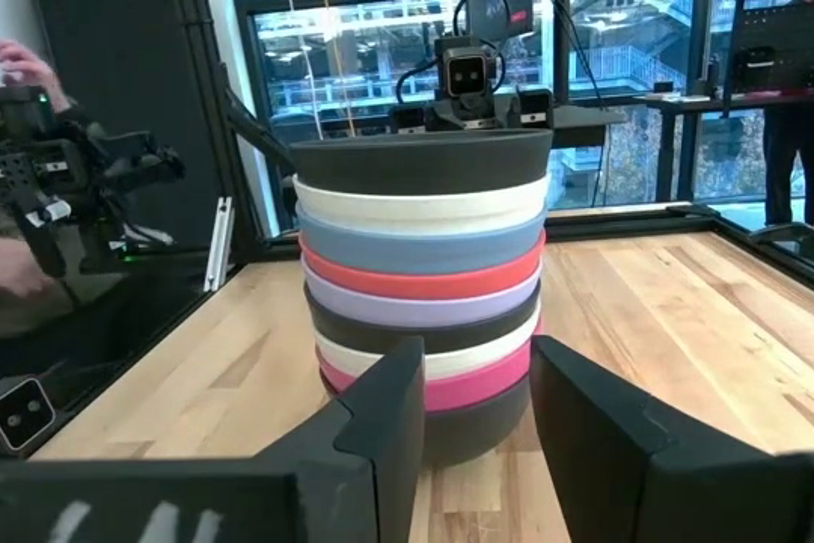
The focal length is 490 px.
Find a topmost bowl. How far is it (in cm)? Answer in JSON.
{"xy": [466, 160], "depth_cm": 22.4}
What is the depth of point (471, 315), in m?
0.261
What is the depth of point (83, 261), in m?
0.811
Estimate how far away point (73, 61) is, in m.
2.765
